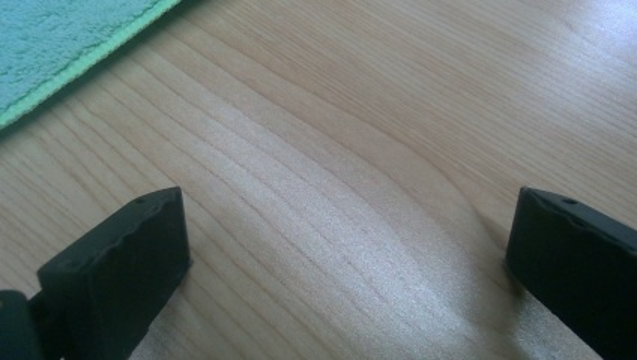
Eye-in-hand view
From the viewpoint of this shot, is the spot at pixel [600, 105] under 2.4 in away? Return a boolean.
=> False
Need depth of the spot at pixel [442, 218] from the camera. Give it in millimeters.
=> 103 mm.
